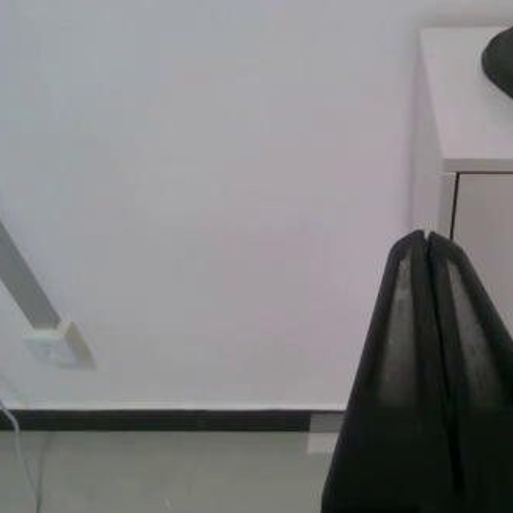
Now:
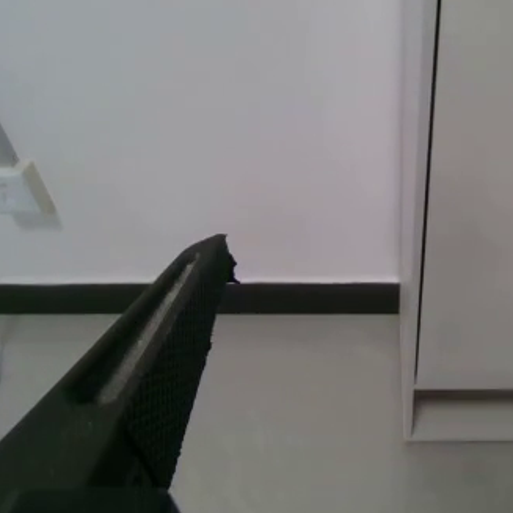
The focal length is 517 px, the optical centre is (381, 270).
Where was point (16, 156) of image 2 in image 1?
[58, 317]
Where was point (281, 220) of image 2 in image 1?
[297, 363]
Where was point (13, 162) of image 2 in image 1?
[55, 323]
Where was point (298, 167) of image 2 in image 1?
[313, 326]
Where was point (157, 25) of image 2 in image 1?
[189, 229]
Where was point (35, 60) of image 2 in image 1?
[78, 253]
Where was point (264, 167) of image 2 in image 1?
[282, 326]
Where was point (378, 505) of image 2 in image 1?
out of view
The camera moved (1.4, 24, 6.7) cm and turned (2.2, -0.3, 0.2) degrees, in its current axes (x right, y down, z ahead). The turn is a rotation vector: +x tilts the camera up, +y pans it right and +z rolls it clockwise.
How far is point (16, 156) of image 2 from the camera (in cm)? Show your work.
In image 1: (58, 317)
Lens distortion: small
Corrected for the turn = (58, 317) rotated by (-2.2, 0.3, -0.2) degrees = (61, 338)
Shift in y = 338 − 156 = 182 px
Pixels from centre = 338 − 270 = 68 px
Depth = (focal length × move down − pixels from centre × move ahead) ÷ shift = (517 × 24 − 68 × 6.7) ÷ 182 = (12408 − 455.6) ÷ 182 = 11952.4 ÷ 182 = 65.7 cm
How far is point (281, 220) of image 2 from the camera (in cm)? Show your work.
In image 1: (297, 363)
Lens distortion: small
Corrected for the turn = (297, 363) rotated by (-2.2, 0.3, -0.2) degrees = (300, 384)
Shift in y = 384 − 220 = 164 px
Pixels from centre = 384 − 270 = 114 px
Depth = (focal length × move down − pixels from centre × move ahead) ÷ shift = (517 × 24 − 114 × 6.7) ÷ 164 = (12408 − 763.8) ÷ 164 = 11644.2 ÷ 164 = 71.0 cm
